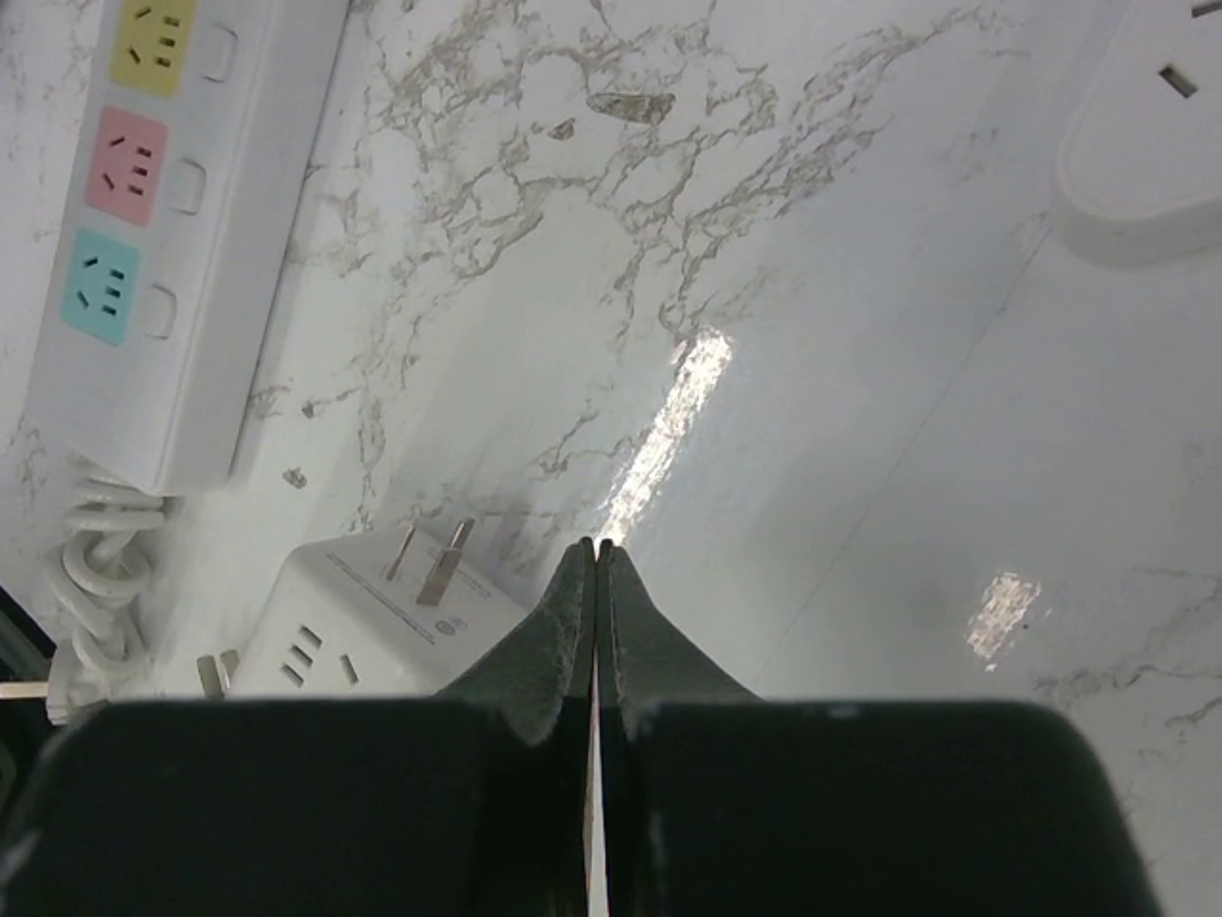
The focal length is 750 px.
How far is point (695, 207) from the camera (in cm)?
20.4
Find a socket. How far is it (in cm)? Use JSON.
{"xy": [128, 151], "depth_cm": 24.7}
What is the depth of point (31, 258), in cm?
31.8
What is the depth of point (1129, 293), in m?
0.17
